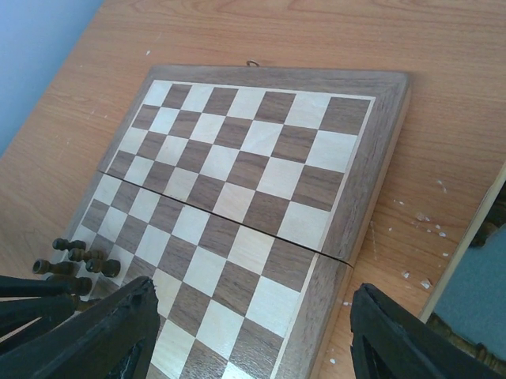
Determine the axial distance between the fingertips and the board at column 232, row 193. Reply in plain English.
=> 15 cm more.
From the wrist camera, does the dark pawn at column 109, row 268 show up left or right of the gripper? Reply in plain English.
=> It's left for the dark pawn at column 109, row 268.
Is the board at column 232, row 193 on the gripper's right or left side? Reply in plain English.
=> The answer is left.
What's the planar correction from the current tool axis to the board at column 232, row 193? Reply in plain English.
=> Move 2 cm left and 5 cm down.
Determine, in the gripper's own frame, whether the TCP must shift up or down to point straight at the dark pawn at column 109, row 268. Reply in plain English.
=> Move down.
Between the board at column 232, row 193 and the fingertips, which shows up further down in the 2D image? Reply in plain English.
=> In the 2D image, the fingertips appear further down.
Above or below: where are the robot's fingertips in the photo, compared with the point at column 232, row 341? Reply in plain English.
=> In the photo, the robot's fingertips are above the point at column 232, row 341.
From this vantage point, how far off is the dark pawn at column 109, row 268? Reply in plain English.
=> I'd estimate 27 cm.
